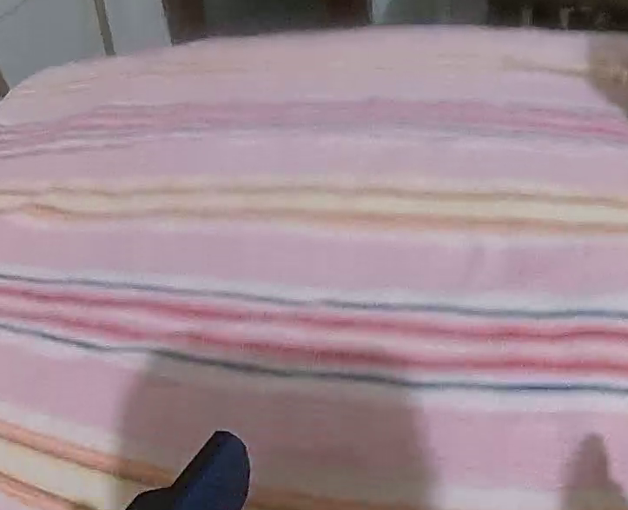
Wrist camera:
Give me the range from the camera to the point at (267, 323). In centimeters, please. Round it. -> Depth: 19 centimeters.
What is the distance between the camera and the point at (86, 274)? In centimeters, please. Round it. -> Maybe 23 centimeters.
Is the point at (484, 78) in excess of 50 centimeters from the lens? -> No
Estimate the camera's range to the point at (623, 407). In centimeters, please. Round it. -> 14 centimeters.
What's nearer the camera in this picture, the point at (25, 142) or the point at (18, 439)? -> The point at (18, 439) is nearer.
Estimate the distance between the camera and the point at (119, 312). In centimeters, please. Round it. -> The camera is 21 centimeters from the point at (119, 312).
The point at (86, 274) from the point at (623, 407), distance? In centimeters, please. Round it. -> That's roughly 22 centimeters.
